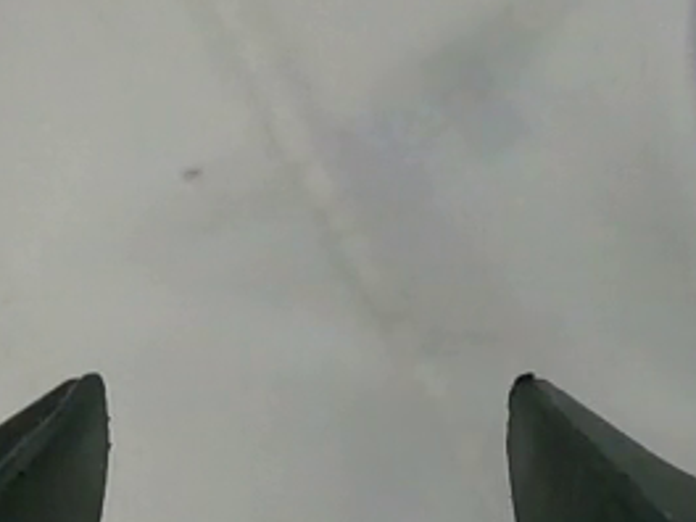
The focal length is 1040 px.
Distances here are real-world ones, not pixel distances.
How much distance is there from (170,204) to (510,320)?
0.322 ft

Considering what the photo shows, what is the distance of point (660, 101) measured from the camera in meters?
0.249

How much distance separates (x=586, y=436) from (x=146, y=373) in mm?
196

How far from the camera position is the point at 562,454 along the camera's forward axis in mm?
118

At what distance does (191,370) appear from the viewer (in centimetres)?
28.9

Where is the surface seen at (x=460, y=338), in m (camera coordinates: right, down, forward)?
(0.028, 0.020, 0.267)

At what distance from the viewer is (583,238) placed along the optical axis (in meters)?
0.256

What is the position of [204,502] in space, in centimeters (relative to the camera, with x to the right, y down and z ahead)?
(-4.1, 6.8, 29.2)

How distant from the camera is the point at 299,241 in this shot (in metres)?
0.277

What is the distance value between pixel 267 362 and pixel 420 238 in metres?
0.055

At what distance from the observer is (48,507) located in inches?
4.56

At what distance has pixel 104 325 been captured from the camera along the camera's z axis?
0.972 feet

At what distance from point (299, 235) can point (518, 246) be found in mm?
58

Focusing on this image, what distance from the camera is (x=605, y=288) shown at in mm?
256

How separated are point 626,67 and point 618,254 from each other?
0.045 metres

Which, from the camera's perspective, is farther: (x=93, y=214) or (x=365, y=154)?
(x=93, y=214)

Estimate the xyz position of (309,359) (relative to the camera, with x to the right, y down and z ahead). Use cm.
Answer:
(-1.1, 2.7, 27.9)

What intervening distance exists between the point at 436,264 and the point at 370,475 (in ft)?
0.195

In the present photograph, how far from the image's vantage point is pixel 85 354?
0.298 meters
